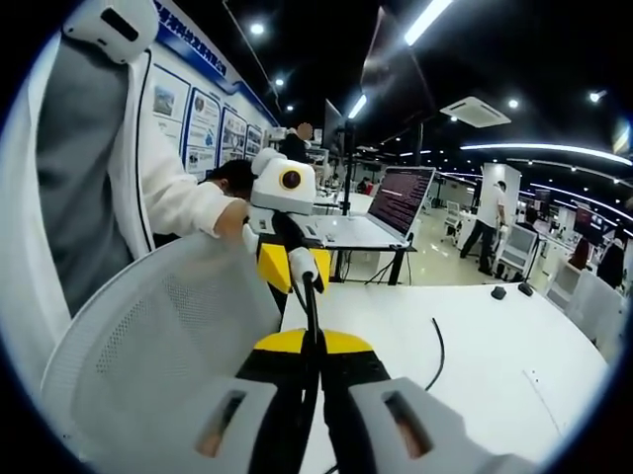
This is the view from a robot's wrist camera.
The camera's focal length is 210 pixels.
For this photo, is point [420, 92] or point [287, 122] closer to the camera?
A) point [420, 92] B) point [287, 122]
A) point [420, 92]
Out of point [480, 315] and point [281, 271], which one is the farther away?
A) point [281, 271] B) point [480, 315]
B) point [480, 315]
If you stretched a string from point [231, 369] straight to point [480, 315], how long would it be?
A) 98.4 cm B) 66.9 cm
B) 66.9 cm
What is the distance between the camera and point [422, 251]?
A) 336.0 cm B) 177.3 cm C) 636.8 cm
A) 336.0 cm
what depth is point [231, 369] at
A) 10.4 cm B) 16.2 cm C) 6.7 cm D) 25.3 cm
D) 25.3 cm
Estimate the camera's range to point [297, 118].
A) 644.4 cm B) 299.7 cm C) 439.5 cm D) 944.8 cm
C) 439.5 cm
